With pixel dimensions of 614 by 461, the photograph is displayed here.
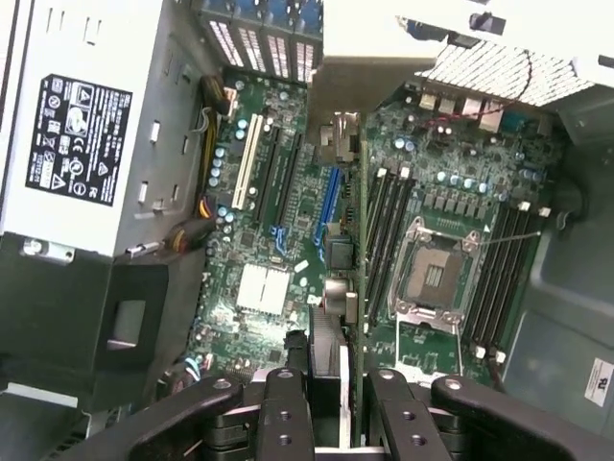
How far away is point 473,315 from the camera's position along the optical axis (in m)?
0.366

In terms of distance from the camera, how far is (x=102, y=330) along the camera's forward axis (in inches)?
8.63

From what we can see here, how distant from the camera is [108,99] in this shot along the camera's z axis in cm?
20.6

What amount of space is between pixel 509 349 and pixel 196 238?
0.315m

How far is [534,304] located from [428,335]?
103 millimetres

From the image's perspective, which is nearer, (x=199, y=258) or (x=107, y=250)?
(x=107, y=250)

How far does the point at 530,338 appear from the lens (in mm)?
348

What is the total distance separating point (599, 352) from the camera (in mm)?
272

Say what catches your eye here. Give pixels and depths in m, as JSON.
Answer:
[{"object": "memory rows", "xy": [385, 225], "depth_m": 0.355}, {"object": "gpu", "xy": [331, 351], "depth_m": 0.124}]

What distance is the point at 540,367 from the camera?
325mm

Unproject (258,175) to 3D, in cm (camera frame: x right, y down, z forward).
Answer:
(-4.4, -5.6, 35.4)

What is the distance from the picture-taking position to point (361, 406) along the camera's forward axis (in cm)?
11.1

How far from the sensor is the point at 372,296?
14.36 inches

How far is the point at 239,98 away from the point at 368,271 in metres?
0.202

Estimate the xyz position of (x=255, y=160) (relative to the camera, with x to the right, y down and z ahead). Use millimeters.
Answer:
(-47, -69, 352)

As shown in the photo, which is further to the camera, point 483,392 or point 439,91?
point 439,91

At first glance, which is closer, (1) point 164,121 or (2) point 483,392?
(2) point 483,392

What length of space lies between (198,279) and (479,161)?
0.280m
